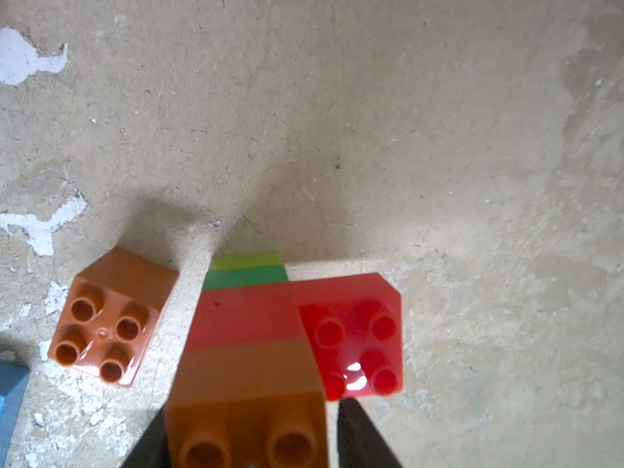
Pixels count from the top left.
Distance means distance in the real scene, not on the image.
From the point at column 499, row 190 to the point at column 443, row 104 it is 5 cm.
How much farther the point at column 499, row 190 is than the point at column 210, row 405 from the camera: 11 cm.
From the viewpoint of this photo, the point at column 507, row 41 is 16 cm away.
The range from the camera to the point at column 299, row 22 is 15 cm.
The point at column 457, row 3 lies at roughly 16 cm from the camera.
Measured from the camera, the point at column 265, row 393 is 7 cm away.
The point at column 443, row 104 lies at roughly 16 cm from the camera.
